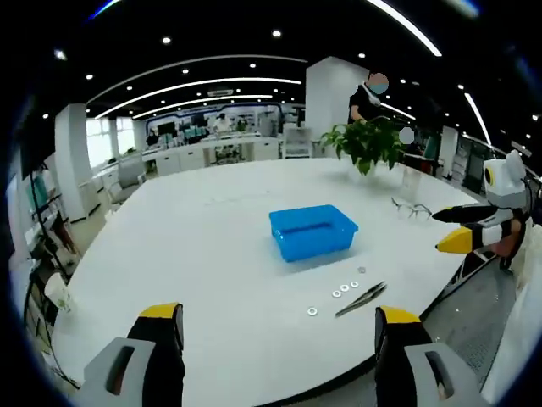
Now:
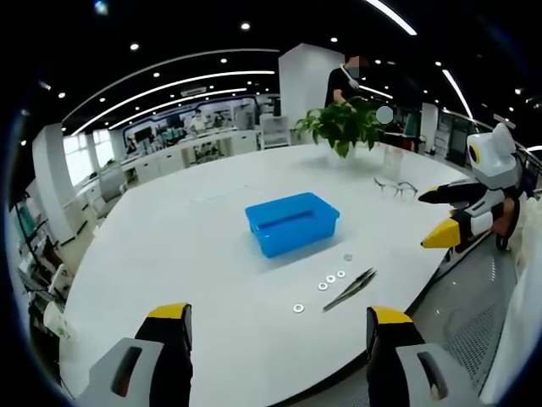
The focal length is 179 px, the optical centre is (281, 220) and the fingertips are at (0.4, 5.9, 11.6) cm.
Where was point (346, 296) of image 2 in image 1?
[357, 305]
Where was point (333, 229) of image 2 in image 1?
[350, 241]
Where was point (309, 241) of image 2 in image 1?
[327, 250]
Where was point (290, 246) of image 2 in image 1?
[310, 253]
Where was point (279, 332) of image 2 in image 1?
[292, 333]
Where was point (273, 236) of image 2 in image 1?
[293, 243]
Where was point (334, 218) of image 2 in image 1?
[353, 231]
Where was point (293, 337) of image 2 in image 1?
[305, 338]
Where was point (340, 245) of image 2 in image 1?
[354, 258]
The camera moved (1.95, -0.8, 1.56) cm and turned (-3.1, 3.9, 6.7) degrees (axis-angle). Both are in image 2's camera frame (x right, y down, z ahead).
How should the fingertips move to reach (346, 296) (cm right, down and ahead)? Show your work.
Same point in image 1: (357, 305)
Lens distortion: too large to triangulate
Depth by eye: about 24.4 cm
Right of the camera: about 9.9 cm
Down from the camera: about 11.7 cm
Offset = (right, down, depth) - fingertips = (9.9, 11.7, 24.4) - (0.4, 5.9, 11.6) = (9.5, 5.8, 12.8) cm
Would the fingertips close on that exact spot? no
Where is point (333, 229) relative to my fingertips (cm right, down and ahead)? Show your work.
Same point in image 1: (350, 241)
Lens distortion: small
Without the rotation = (350, 241) rotated by (3.1, -3.9, -6.7) degrees = (337, 224)
Shift in y = 224 - 229 = -5 px, too small to triangulate
Depth by eye: about 35.8 cm
Right of the camera: about 10.7 cm
Down from the camera: about 1.9 cm
Offset = (right, down, depth) - fingertips = (10.7, 1.9, 35.8) - (0.4, 5.9, 11.6) = (10.3, -4.0, 24.2) cm
Would the fingertips close on that exact spot? no
